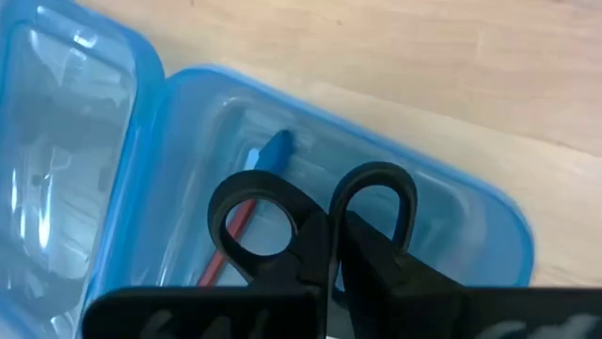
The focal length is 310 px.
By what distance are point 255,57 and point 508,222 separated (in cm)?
12.7

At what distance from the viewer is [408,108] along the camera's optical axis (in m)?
0.12

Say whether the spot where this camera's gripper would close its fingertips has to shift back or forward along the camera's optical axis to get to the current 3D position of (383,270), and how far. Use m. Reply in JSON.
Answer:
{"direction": "back", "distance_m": 0.045}

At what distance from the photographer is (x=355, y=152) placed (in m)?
0.13

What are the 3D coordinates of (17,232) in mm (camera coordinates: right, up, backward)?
(-179, -39, -190)

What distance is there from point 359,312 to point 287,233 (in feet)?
0.21

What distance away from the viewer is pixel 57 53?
161mm

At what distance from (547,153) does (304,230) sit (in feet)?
0.33

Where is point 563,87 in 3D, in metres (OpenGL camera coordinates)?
(0.096, 0.030, -0.112)

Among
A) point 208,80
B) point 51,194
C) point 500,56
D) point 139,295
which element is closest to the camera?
point 139,295

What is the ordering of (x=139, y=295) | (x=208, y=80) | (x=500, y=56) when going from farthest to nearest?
1. (x=208, y=80)
2. (x=500, y=56)
3. (x=139, y=295)

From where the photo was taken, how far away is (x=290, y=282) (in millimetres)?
59

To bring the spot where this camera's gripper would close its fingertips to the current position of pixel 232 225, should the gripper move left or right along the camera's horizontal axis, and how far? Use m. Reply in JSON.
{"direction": "left", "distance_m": 0.043}

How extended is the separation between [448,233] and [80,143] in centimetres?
19.1

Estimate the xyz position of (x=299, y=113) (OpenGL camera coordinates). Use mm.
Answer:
(-2, 25, -136)

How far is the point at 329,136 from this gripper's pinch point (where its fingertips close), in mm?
42

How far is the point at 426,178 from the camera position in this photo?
0.410ft

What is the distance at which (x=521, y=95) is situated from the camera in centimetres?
11.5

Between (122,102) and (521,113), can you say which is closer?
(521,113)

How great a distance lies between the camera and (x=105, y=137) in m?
0.16

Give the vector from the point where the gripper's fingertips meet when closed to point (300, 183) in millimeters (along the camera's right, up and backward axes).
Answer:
(-12, 13, -30)

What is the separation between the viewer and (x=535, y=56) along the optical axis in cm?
11.2

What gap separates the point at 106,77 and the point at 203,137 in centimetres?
6.2

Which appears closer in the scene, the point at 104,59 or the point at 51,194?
the point at 104,59

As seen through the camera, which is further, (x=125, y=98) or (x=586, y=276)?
(x=125, y=98)

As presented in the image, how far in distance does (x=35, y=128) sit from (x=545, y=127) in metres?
0.25

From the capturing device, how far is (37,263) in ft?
0.62
